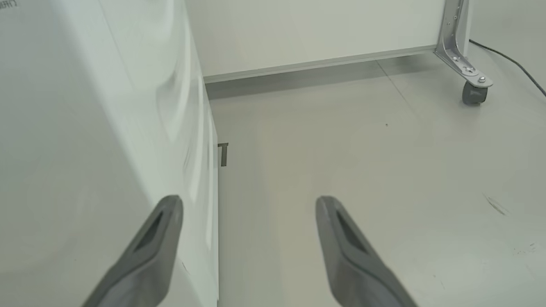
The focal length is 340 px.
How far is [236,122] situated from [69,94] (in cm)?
62.7

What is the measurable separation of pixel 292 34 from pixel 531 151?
524 millimetres

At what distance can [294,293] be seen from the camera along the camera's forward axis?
46.7 cm

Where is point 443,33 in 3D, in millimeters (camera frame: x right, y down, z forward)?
(394, -278, 852)

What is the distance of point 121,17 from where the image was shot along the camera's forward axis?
9.32 inches

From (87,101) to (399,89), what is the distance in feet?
2.63

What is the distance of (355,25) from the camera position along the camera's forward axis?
81.6 centimetres

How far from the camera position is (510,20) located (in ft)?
3.64

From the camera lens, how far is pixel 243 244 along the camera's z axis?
53.6 cm

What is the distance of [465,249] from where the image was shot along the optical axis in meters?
0.51

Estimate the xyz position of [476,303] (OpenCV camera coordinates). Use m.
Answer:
(0.258, 0.191, 0.447)

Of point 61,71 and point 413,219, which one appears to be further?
point 413,219

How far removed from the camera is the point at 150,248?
0.255 feet

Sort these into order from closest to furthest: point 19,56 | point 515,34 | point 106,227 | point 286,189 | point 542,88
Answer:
1. point 19,56
2. point 106,227
3. point 286,189
4. point 542,88
5. point 515,34

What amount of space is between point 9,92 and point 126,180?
0.09 meters

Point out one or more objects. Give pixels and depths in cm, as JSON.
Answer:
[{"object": "caster", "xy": [474, 92], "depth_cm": 77.0}, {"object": "washing machine", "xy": [69, 98], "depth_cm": 18.6}]

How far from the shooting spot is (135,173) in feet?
0.75
